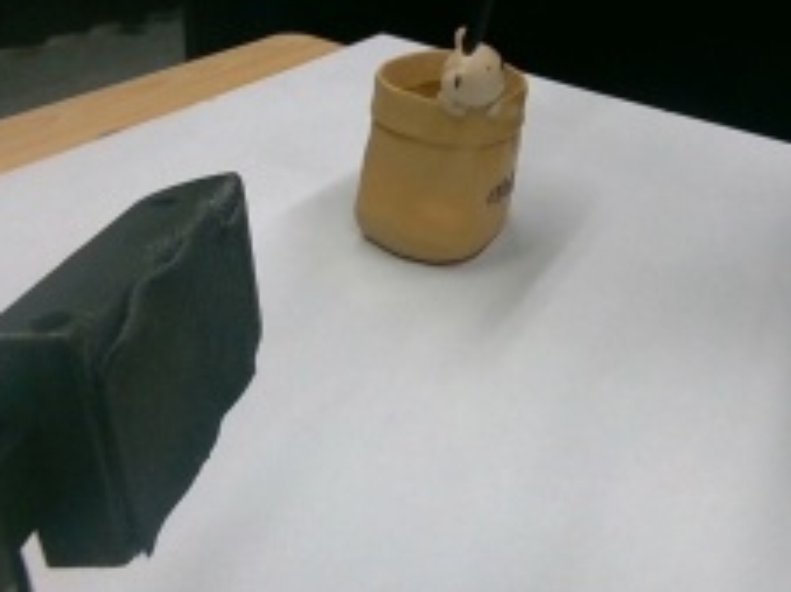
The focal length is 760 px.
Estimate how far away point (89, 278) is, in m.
0.072
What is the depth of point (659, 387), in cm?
30.7
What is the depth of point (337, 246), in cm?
36.5
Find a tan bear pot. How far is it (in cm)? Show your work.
Position in the image: (439, 152)
Endpoints: (368, 145), (514, 168)
Size in pixels = √((514 − 368)² + (168 − 145)²) = 148 px
Real size ≈ 6.8 cm
Distance = focal length × real size / size in pixels = 760 × 6.8 / 148 = 34.9 cm
